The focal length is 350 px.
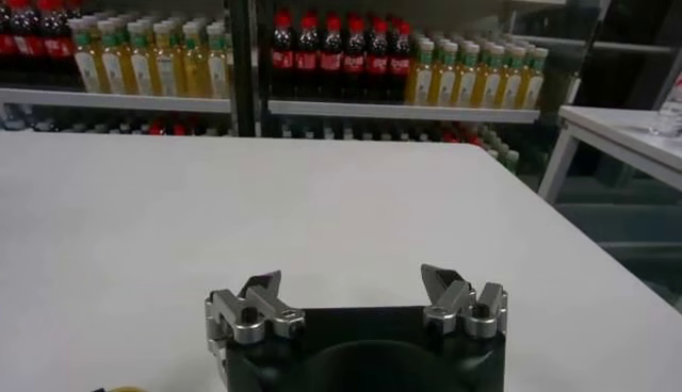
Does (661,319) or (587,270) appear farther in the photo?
(587,270)

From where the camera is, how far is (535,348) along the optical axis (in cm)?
28.8

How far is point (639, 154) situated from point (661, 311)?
0.614 metres

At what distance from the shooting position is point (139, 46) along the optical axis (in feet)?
3.244

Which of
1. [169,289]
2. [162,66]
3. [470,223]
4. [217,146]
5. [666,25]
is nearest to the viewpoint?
[169,289]

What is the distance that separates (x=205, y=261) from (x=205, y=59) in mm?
862

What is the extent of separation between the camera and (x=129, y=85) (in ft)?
3.375

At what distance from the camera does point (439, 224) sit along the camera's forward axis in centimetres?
43.6

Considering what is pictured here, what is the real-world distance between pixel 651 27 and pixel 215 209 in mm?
2456

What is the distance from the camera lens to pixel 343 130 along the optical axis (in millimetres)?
1287

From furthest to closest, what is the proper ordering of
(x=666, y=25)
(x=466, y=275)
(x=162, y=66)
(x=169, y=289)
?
(x=666, y=25) > (x=162, y=66) > (x=466, y=275) > (x=169, y=289)

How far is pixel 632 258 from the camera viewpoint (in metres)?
1.514

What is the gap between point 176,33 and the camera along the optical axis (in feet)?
3.324

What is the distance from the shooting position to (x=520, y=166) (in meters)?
1.302

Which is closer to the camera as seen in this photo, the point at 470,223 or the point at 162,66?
the point at 470,223

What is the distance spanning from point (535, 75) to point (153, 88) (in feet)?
3.820

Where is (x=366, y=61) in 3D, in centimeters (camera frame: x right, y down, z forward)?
(6.3, -41.3, 105.3)

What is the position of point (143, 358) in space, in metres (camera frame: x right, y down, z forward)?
(-0.147, 0.115, 0.254)

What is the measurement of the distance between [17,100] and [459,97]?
1.310m

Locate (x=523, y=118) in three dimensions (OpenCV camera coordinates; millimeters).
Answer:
(581, -263, 1143)

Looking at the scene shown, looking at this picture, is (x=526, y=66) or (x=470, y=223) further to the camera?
(x=526, y=66)

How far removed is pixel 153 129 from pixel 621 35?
91.12 inches

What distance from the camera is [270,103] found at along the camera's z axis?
1.064 m
